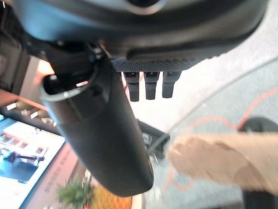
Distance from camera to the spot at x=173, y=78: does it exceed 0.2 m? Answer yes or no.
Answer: No.
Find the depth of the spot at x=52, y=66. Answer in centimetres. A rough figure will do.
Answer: The depth is 5 cm.
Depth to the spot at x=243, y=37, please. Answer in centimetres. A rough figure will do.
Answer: Close to 5 cm.
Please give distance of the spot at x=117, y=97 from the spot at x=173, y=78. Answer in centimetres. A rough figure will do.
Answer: Close to 8 cm.
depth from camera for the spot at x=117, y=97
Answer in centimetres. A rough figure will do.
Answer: 6 cm.
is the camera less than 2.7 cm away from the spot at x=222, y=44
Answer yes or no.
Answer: No.
